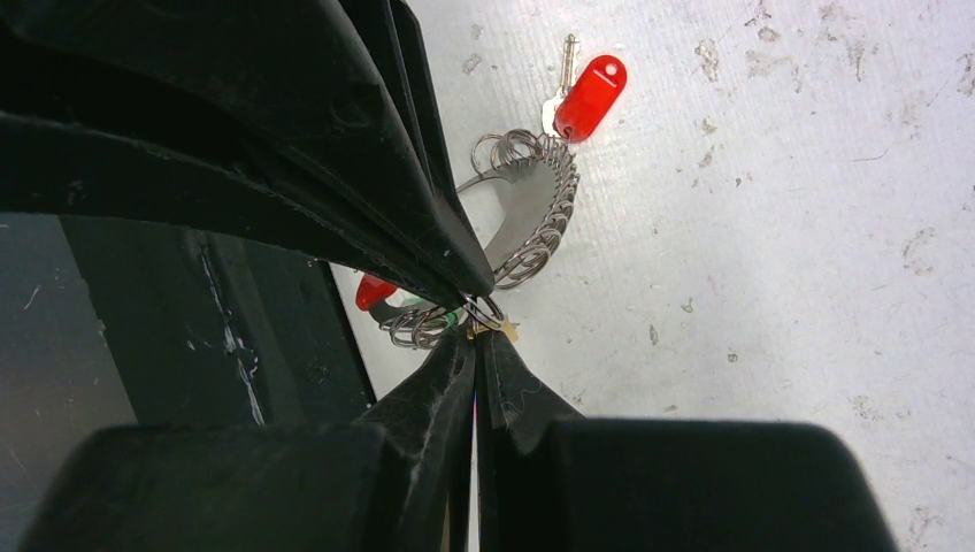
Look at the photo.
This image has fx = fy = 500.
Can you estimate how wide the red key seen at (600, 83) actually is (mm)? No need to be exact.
Best guess: 22 mm.
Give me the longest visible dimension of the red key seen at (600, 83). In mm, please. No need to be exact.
I'd guess 48 mm.
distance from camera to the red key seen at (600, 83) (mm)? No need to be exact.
255 mm, roughly.
